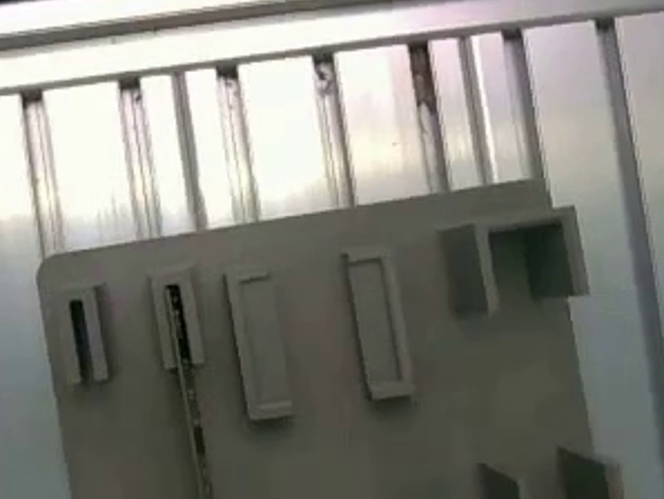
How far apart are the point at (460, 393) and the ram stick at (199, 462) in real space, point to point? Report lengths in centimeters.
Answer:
Estimated: 10.6 cm.
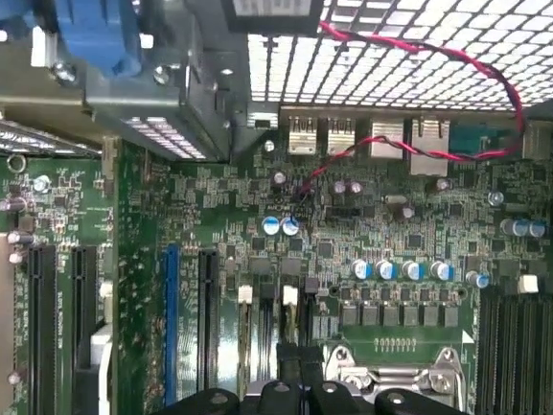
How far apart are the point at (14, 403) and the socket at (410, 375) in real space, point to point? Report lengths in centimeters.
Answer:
Estimated: 20.0 cm.
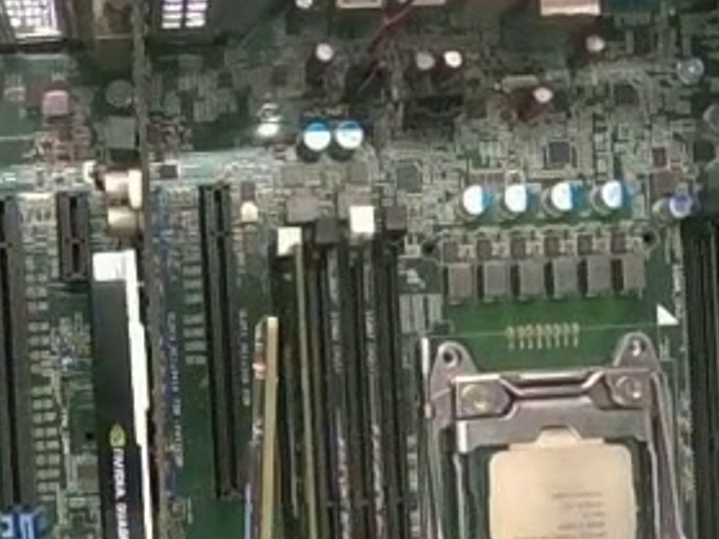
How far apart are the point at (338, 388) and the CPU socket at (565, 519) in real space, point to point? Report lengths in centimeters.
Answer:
Estimated: 7.6 cm.
